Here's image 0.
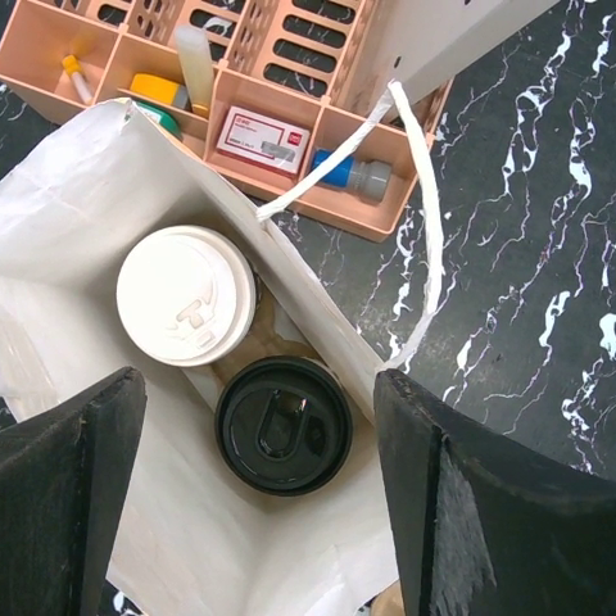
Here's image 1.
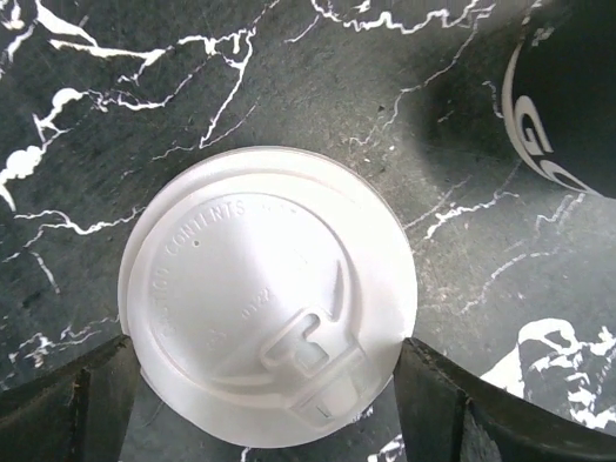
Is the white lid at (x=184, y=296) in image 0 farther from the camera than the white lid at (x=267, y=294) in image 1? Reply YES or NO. YES.
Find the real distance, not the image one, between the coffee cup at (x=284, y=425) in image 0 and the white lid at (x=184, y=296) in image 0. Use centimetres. 10.0
